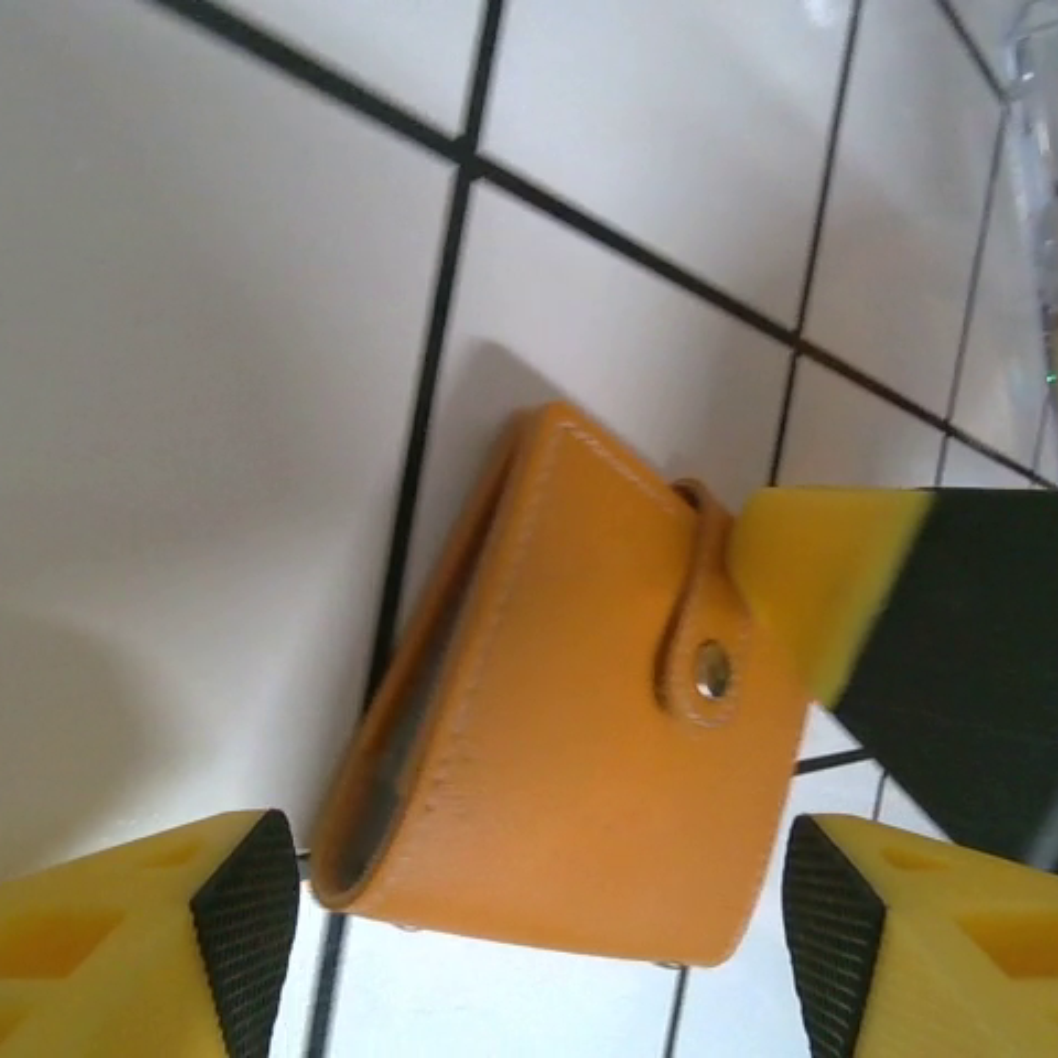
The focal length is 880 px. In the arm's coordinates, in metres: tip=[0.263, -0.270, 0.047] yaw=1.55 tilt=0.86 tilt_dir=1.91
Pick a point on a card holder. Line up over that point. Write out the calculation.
Card holder: at (563, 776)
Where the gripper would land: (340, 752)
Offset right in the image ~ 0.031 m
Offset up in the image ~ -0.010 m
Image right, in the arm's axes = (cos(yaw), sin(yaw)) = (cos(1.55), sin(1.55)) = (0.021, 1.000)
Image up, in the arm's axes = (-sin(yaw), cos(yaw)) = (-1.000, 0.021)
Move = offset right * image right + offset up * image up = 0.031 * (0.021, 1.000) + (-0.010) * (-1.000, 0.021) = (0.011, 0.031) m
New position = tip + move = (0.263, -0.270) + (0.011, 0.031) = (0.274, -0.239) m
Distance to move = sqrt(0.011**2 + 0.031**2) = 0.033 m
Lined up already (within 0.02 m)? 0.033 >= 0.02, so no
